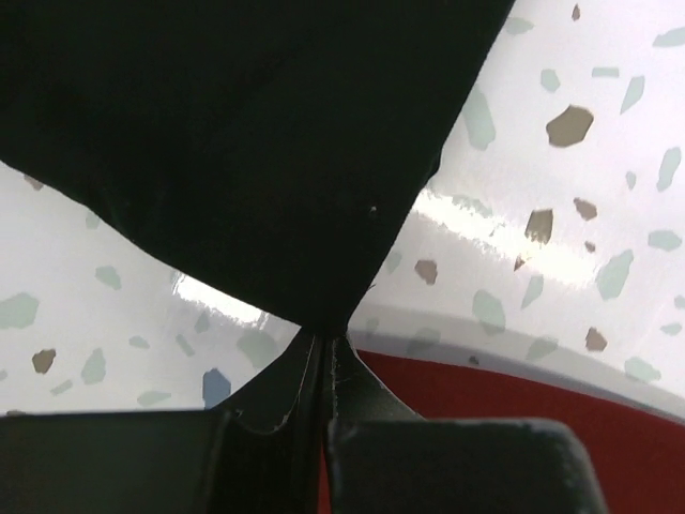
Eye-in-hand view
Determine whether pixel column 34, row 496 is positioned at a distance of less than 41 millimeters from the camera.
Yes.

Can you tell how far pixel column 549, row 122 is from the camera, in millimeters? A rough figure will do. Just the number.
162

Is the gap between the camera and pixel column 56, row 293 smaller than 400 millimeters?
Yes.

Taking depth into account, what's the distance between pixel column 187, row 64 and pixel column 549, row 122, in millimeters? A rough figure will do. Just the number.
142

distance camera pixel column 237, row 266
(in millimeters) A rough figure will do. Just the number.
168

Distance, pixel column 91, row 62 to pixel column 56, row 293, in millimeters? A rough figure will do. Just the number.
94

